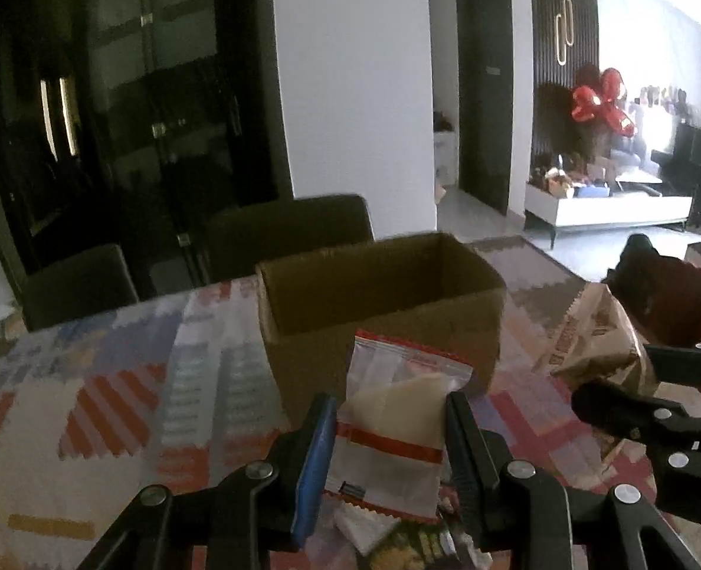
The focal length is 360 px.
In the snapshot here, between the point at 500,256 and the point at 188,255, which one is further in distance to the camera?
the point at 188,255

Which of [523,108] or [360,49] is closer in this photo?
[360,49]

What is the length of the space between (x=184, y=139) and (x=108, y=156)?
14.68 inches

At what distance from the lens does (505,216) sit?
2.862 metres

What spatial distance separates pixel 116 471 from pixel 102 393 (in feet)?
0.562

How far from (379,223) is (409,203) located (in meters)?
0.157

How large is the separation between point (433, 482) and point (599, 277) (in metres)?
2.330

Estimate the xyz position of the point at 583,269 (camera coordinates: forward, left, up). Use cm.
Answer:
(197.9, -148.4, 12.5)

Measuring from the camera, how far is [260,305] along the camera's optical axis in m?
0.338

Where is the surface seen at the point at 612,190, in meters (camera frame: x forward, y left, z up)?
(2.174, -1.960, 0.767)

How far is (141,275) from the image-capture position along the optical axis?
1.546 meters

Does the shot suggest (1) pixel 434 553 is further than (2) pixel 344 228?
No

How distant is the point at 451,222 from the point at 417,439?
2.894 m

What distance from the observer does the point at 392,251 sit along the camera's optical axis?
1.436 ft

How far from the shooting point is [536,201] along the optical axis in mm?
2298

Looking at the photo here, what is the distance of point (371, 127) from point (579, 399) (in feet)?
4.592

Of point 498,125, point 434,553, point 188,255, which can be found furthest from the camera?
point 498,125

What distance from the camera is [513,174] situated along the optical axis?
8.596 ft

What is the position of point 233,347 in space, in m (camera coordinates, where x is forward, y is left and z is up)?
(0.532, 0.181, -0.094)

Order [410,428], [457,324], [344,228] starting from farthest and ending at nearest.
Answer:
1. [344,228]
2. [457,324]
3. [410,428]

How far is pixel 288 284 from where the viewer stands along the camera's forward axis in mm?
426

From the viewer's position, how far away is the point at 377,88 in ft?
4.184

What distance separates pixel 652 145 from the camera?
228.8cm
